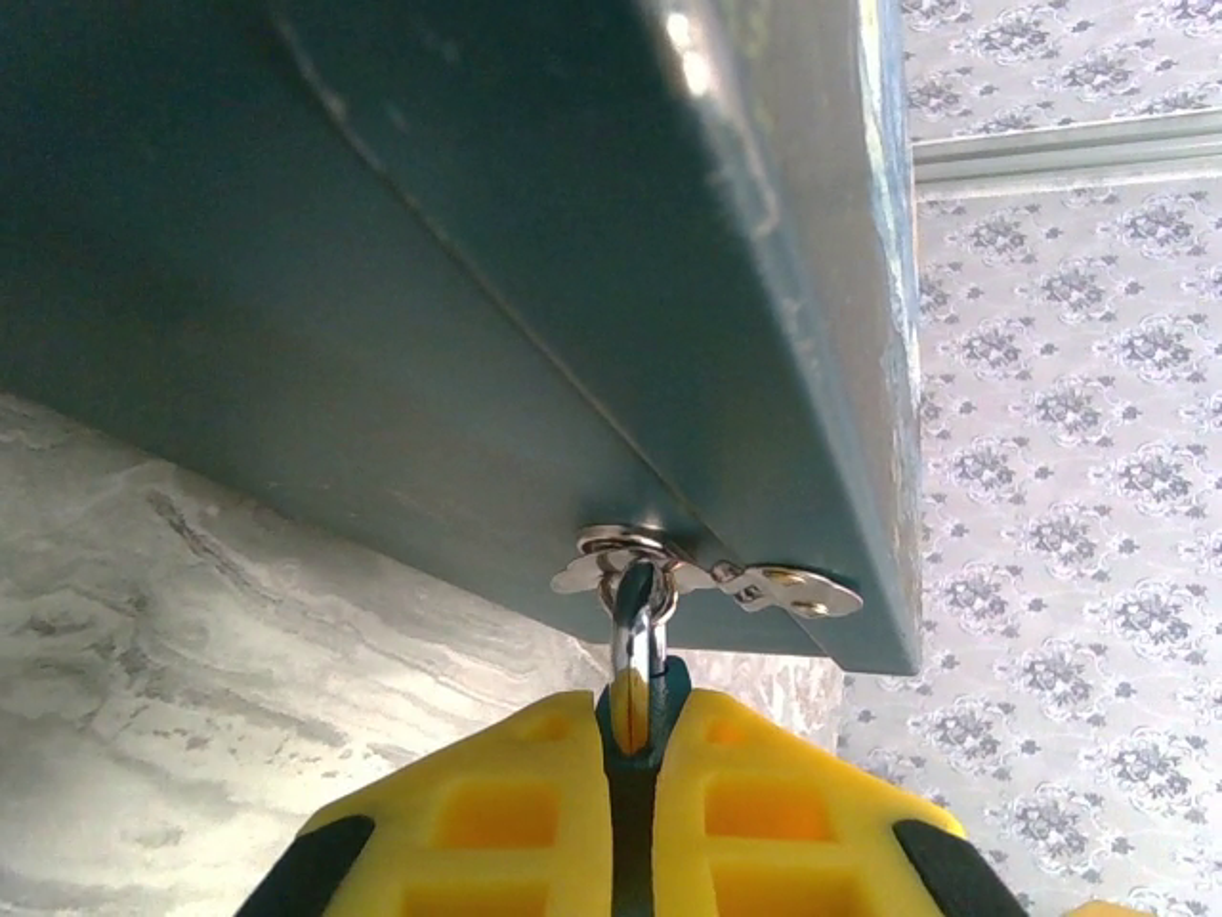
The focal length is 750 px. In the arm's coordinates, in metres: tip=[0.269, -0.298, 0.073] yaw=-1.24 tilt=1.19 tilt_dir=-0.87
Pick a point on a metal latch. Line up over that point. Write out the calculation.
Metal latch: pixel (793, 591)
Spot straight below the gripper: (287, 669)
Offset right in the picture ≈ 0.012 m
Offset up in the picture ≈ 0.018 m
Picture right, in the arm's axes = (cos(yaw), sin(yaw)) = (cos(-1.24), sin(-1.24)) = (0.325, -0.946)
Picture up, in the arm's axes = (-sin(yaw), cos(yaw)) = (0.946, 0.325)
Move = offset right × picture right + offset up × picture up = 0.012 × (0.325, -0.946) + 0.018 × (0.946, 0.325) = (0.021, -0.006) m
New position = tip + move = (0.269, -0.298) + (0.021, -0.006) = (0.290, -0.304) m
Length of the move = √(0.021² + (-0.006)²) = 0.022 m
Lined up to begin with (within 0.02 m)? 0.022 ≥ 0.02, so no
